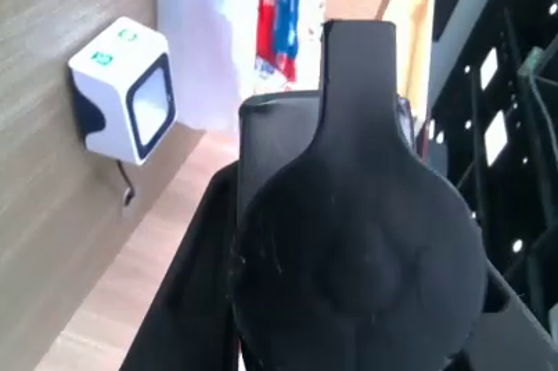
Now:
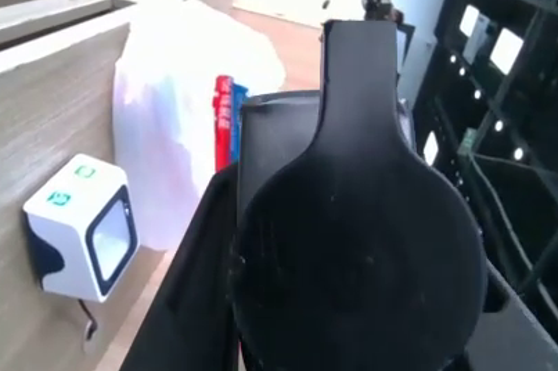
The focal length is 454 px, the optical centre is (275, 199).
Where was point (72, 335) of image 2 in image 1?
[111, 199]
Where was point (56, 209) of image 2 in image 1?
[99, 68]
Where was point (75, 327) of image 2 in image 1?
[114, 192]
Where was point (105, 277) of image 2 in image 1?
[144, 142]
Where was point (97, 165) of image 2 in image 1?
[139, 30]
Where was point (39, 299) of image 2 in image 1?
[82, 156]
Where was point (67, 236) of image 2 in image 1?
[109, 96]
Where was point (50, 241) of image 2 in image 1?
[93, 100]
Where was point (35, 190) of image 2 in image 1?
[80, 47]
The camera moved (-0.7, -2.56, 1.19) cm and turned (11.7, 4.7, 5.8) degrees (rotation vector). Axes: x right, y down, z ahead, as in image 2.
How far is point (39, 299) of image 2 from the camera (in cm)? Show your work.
Same point in image 1: (82, 156)
Lens distortion: small
With the camera's turn undone = (82, 156) rotated by (-11.7, -4.7, -5.8) degrees = (36, 272)
Disparity in y = 272 - 299 = -27 px
Pixels from centre = 272 - 199 = 73 px
Depth = (focal length * move down - pixels from centre * move ahead) / disparity = (454 * (-2.56) - 73 * 1.19) / (-27) = (-1162.24 - 86.87) / (-27) = -1249.11 / (-27) = 46.3 cm
